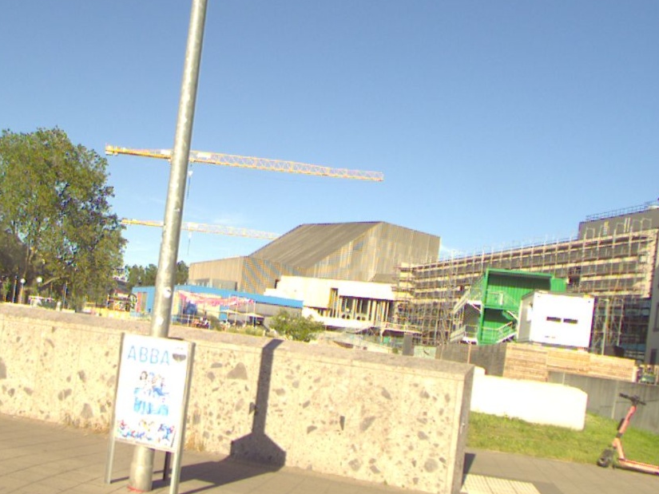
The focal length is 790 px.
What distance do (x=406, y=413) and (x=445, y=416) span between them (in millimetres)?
416

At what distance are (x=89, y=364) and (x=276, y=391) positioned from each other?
2479 mm

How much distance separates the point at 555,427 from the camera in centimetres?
2047

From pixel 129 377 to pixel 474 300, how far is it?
71.2 meters

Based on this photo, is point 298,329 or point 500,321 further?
point 500,321

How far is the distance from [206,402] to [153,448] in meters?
3.32

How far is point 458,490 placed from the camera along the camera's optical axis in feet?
30.7

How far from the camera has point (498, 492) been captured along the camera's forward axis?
9998 mm

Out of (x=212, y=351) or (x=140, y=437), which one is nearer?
(x=140, y=437)

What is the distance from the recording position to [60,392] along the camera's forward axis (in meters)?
9.78

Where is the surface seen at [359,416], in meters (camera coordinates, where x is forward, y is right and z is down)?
(9.38, 0.33, 1.92)

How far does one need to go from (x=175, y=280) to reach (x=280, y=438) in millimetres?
3551

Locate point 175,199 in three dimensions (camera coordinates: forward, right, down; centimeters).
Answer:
(649, -128, -38)

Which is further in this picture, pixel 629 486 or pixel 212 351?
pixel 629 486

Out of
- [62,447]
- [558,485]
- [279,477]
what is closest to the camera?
[62,447]

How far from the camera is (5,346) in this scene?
992cm

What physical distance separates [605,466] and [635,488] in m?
2.05

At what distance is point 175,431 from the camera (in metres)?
6.24

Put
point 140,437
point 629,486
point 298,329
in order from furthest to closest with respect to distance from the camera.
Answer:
point 298,329, point 629,486, point 140,437

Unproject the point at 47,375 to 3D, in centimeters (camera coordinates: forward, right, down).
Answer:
(984, -370, 160)

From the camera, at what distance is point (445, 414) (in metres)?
9.28

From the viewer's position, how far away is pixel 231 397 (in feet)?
31.4

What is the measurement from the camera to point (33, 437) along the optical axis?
8.34 metres
